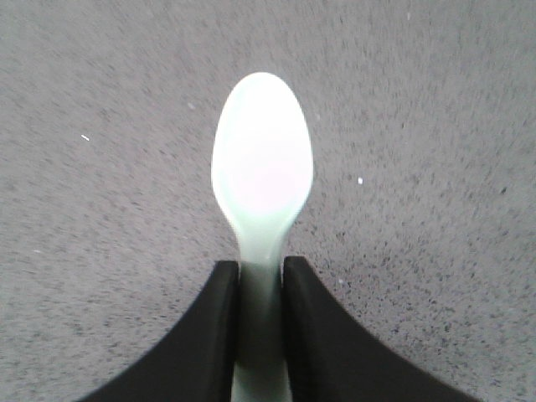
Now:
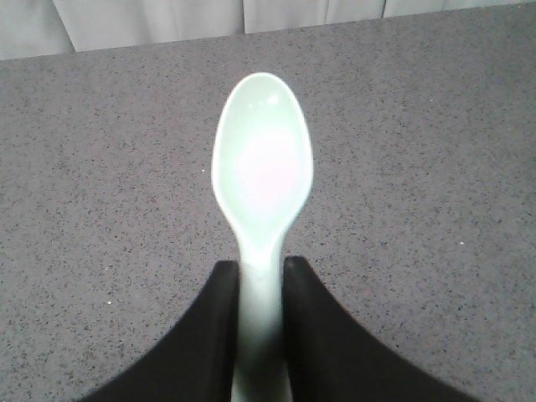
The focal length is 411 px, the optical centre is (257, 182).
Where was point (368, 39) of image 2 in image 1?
out of view
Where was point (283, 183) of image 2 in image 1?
moved
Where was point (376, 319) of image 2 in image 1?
hidden
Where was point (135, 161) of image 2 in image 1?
out of view
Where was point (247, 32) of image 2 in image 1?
out of view
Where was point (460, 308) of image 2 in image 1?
[448, 327]
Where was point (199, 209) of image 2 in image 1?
[78, 198]
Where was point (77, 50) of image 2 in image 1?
out of view
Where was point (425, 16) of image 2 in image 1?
out of view
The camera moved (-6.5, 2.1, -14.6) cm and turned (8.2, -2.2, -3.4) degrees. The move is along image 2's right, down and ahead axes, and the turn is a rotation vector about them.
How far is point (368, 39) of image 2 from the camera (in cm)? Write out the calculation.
Match in image 1: out of view, so can't triangulate
Estimated depth ≈ 65.2 cm
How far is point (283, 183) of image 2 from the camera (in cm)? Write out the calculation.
Match in image 1: it moved, so can't triangulate
Estimated depth ≈ 13.1 cm
